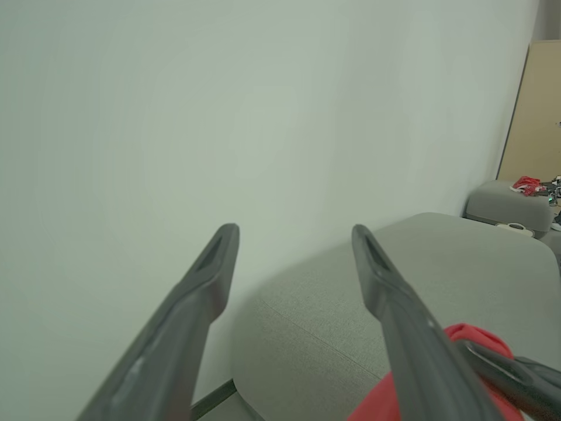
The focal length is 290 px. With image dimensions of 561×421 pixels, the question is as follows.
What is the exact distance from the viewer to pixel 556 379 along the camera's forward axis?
4.54 inches

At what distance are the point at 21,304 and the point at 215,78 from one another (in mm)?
432

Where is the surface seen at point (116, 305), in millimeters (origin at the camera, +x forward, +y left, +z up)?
(459, 266, -155)

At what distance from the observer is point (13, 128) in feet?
1.066

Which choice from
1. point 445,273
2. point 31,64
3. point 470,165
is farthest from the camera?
point 470,165

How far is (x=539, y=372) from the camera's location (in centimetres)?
11.9

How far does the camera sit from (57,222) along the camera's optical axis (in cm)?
37.7

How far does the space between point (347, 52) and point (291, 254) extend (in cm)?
52.0

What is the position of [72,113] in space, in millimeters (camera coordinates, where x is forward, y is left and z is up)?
(360, 259, 122)

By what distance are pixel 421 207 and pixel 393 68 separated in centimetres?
71.4

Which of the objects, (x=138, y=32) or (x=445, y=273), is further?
(x=445, y=273)

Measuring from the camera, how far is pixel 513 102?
8.021 ft

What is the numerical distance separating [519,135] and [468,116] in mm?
1511

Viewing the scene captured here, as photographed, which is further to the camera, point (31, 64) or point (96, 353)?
point (96, 353)

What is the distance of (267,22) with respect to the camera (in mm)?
521

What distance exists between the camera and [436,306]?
1.683 ft

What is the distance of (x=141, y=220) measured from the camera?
1.487 feet

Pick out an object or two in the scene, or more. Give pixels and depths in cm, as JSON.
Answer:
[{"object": "seat", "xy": [442, 262], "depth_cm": 70.1}]
